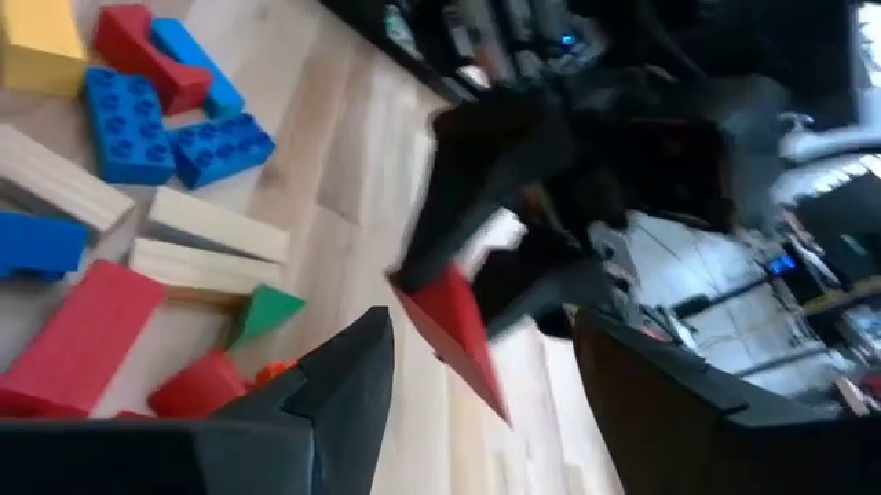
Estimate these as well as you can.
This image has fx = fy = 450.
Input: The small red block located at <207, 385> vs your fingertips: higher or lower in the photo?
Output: In the photo, the small red block located at <207, 385> appears lower than the fingertips.
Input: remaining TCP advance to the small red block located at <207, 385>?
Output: Roughly 2.9in ahead of the tips.
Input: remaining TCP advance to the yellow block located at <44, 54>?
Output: Roughly 5.8in ahead of the tips.
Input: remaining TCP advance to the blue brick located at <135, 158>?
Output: Roughly 5.5in ahead of the tips.
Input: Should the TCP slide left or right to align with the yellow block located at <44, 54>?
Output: Confirmed: left.
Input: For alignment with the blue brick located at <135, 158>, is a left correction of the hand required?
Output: yes
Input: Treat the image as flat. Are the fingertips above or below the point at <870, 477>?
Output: The fingertips appear above the point at <870, 477> in the image.
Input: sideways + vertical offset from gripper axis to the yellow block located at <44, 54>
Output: It's 8.3in to the left and 2.7in up.
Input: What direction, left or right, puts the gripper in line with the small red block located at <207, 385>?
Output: Left!
